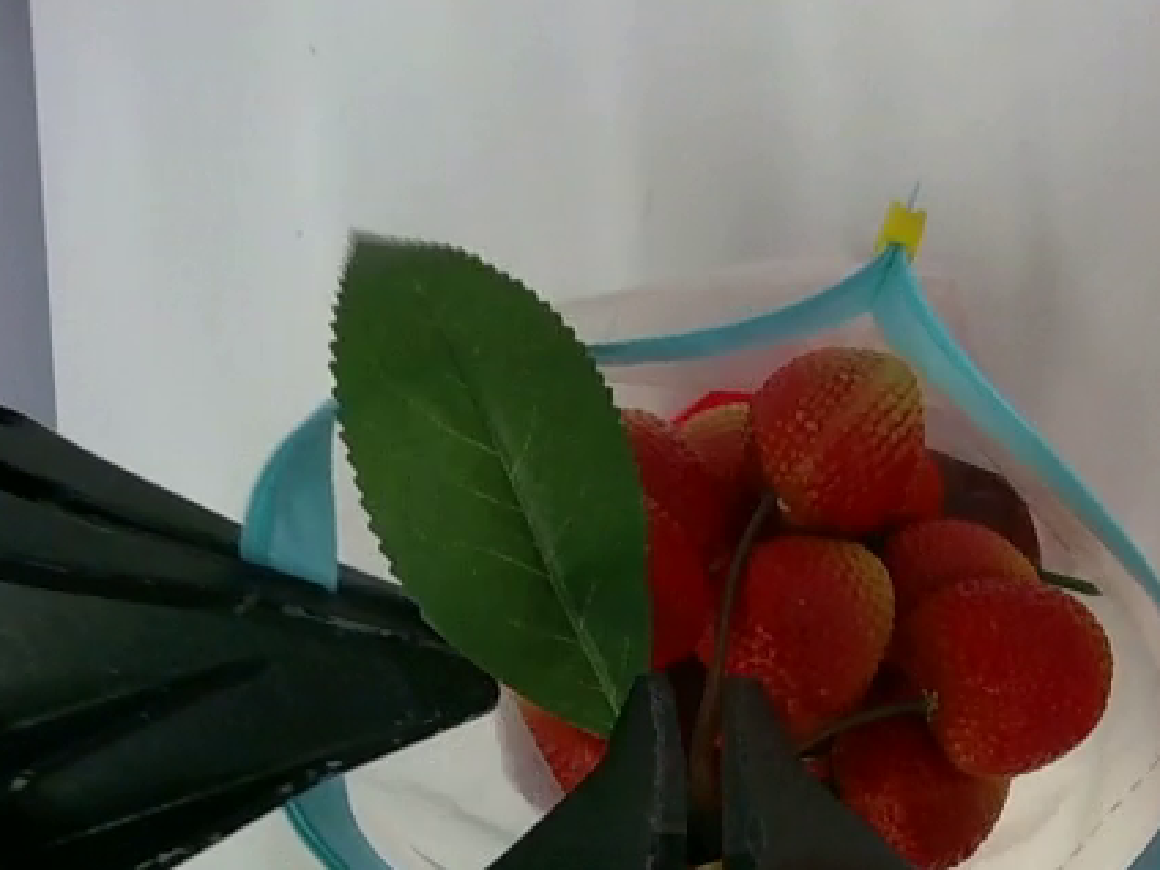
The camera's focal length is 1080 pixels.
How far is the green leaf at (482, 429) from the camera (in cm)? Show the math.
True size ≈ 7.6 cm
Edges: (429, 244), (567, 720)
Apparent size = √((567 − 429)² + (720 − 244)²) = 496 px
Depth = focal length × true size ÷ apparent size = 1080 × 7.6 ÷ 496 = 16.5 cm
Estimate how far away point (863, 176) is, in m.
0.392
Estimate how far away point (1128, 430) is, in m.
0.348
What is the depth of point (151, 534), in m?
0.146
